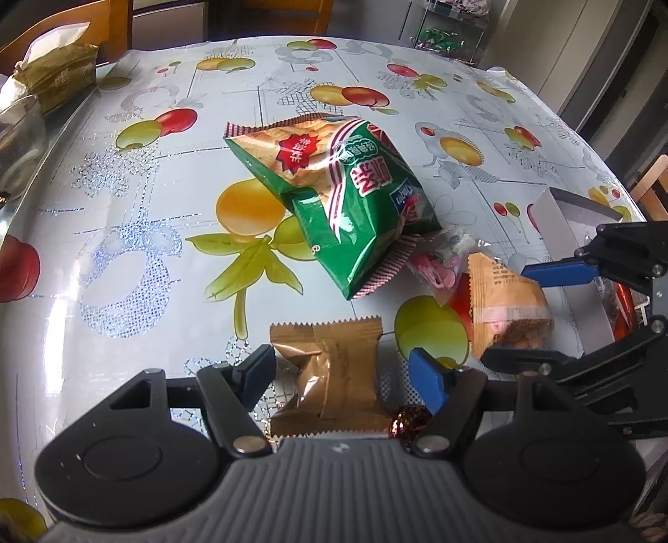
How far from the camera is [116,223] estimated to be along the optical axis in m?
0.188

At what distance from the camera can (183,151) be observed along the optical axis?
238 millimetres

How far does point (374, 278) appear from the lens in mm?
165

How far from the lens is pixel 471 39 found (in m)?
1.030

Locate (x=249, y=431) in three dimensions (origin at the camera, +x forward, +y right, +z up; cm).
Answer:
(6.4, -2.1, -3.6)

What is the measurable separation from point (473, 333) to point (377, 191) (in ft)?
0.387

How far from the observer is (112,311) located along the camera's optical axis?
15.6 centimetres

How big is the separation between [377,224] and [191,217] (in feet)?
0.452

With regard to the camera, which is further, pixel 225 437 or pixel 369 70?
pixel 369 70

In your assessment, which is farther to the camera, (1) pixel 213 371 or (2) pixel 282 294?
(2) pixel 282 294

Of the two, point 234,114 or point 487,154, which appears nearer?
point 234,114

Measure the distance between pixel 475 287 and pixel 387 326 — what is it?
6.1cm

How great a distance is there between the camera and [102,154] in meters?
0.220

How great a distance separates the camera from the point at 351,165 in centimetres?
15.3

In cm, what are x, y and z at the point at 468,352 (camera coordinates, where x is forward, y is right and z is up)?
(18.9, 8.6, -4.9)

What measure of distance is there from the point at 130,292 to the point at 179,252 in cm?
4.3

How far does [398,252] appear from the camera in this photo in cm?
18.3

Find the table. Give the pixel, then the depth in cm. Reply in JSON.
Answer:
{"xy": [125, 234], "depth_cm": 18.5}
